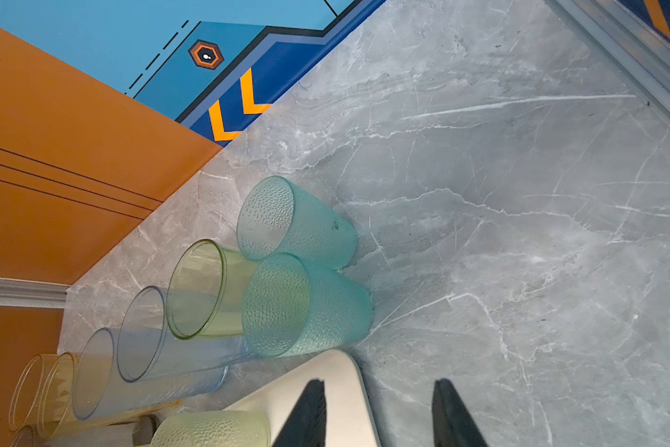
* **longest side of the dimpled teal tumbler at pixel (306,309):** 4.8 inches
* **the dimpled teal tumbler at pixel (306,309) est. width:** 2.9 inches
